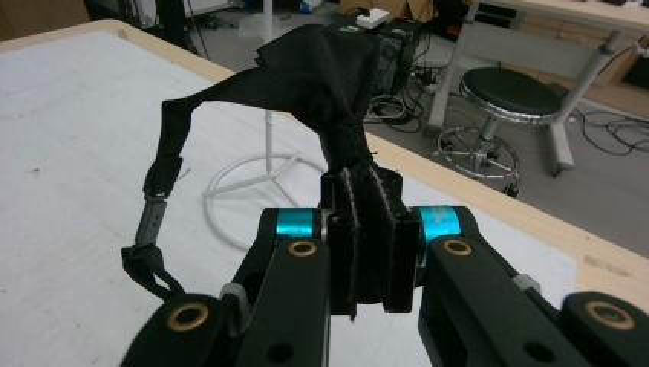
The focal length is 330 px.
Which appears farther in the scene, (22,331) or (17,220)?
(17,220)

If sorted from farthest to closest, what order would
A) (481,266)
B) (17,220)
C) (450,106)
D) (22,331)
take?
1. (450,106)
2. (17,220)
3. (22,331)
4. (481,266)

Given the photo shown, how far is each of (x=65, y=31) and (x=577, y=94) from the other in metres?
1.91

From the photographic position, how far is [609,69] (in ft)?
6.33

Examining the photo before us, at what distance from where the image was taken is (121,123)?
1.335ft

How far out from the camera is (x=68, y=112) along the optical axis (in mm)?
413

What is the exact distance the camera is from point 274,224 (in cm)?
8.6

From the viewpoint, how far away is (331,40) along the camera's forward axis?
0.371ft

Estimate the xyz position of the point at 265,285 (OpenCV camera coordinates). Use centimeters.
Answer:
(-1.1, 1.9, 6.0)

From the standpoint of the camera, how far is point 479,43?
5.244 ft

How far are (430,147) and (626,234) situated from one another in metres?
0.80

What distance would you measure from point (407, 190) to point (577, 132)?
192.1 centimetres

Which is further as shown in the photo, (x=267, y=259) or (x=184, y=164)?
(x=184, y=164)

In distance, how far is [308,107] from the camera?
10.9 centimetres

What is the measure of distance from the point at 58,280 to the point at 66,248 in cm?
3.1

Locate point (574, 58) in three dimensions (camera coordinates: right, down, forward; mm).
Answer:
(1134, -562, 1493)

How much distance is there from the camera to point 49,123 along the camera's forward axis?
39.4 centimetres

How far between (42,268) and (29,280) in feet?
0.04

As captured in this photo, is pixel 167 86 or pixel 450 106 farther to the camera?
pixel 450 106

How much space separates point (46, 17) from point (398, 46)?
1683 mm

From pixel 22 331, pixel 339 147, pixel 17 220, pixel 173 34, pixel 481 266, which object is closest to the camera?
pixel 481 266

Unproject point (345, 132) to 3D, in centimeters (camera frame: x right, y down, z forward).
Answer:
(0.7, -1.6, 10.6)

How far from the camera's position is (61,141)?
1.222 feet
